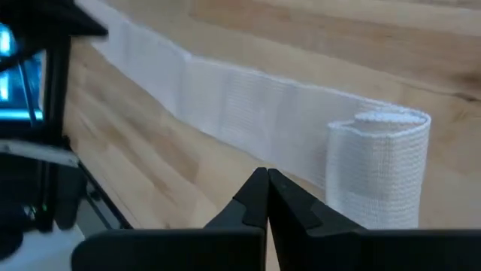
Along the camera's viewing axis, the roll at (379,173) is 6.4 in out.
In the wrist camera view, aligning the jaws with the strip at (225,98) takes a move of 1.2 in left and 0.2 in up.
Only counting the approach direction, the strip at (225,98) is forward of the fingertip plane by 6.1 in.
To bring the tool in line with the roll at (379,173), nudge it right.
